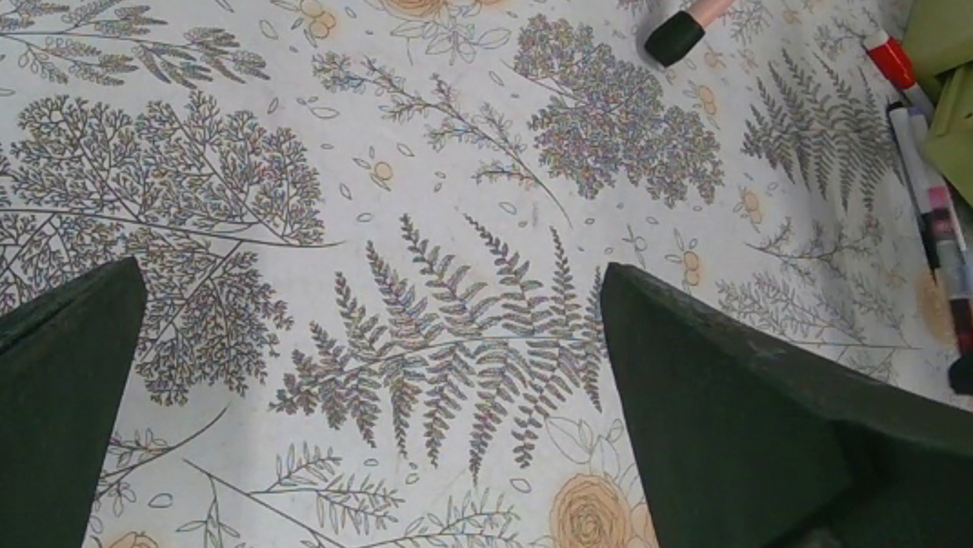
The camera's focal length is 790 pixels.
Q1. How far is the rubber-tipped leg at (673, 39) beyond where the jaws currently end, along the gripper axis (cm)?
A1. 22.0

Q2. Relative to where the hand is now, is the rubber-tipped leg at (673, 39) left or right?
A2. right

